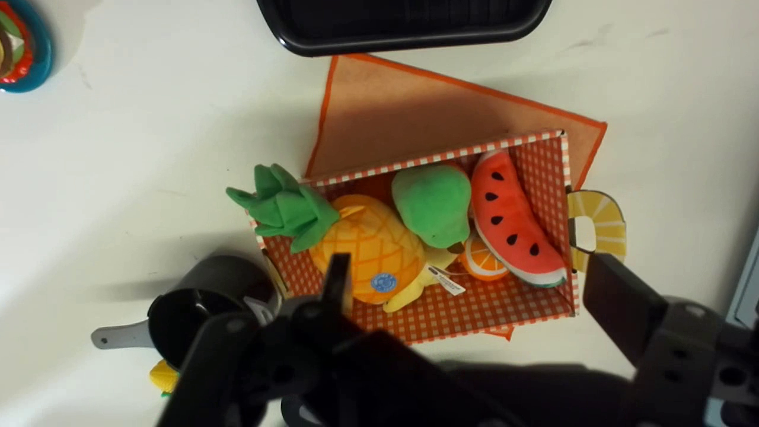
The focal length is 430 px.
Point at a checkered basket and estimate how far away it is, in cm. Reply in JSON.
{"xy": [462, 310], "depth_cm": 42.4}
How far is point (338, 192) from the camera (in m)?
0.406
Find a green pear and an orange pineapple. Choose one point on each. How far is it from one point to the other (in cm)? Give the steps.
Green pear: at (431, 201), depth: about 33.7 cm
Orange pineapple: at (373, 255), depth: about 34.5 cm
Offset in the image plane: about 6.2 cm
Depth offset = 34.5 - 33.7 = 0.8 cm
Distance = sqrt(offset in the image plane^2 + depth offset^2) = sqrt(6.2^2 + 0.8^2) = 6.3 cm
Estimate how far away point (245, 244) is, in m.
0.485
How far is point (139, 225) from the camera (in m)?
0.477
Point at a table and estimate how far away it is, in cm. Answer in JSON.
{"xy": [149, 149], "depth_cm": 44.3}
